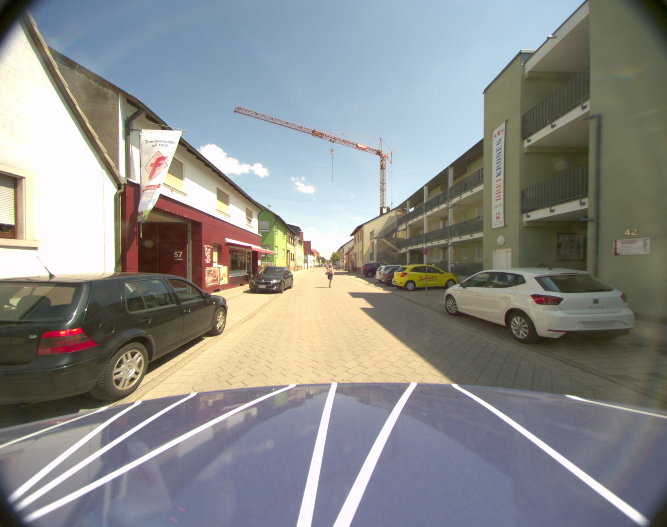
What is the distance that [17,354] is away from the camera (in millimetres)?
2060

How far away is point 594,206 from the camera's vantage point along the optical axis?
700 centimetres

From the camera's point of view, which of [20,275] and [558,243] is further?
[558,243]

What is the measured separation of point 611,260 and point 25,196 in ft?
46.7

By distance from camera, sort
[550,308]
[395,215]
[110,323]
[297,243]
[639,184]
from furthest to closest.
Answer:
[297,243], [395,215], [639,184], [550,308], [110,323]

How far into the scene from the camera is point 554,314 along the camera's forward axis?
13.3ft

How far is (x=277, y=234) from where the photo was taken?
28.9 metres

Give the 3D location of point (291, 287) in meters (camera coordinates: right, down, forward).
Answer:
(-2.86, 1.43, 15.55)

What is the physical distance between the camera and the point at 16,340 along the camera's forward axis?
86.2 inches

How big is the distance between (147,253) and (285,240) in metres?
23.8

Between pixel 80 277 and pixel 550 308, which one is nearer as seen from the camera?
pixel 550 308

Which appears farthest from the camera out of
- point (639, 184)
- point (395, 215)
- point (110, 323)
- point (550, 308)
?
point (395, 215)

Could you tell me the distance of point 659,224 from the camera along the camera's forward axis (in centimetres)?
561

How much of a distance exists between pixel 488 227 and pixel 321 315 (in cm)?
951

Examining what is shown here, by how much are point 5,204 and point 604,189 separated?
14436 millimetres

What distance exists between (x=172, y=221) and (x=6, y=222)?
5.33 m

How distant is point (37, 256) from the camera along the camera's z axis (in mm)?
5011

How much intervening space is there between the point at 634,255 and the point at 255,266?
19958 millimetres

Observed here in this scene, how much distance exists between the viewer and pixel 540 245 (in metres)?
9.65

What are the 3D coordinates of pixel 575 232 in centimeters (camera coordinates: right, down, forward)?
(995, -138, 970)

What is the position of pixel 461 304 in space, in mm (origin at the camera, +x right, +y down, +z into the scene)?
(3509, 1058, 6490)

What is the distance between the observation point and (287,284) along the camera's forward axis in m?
14.2
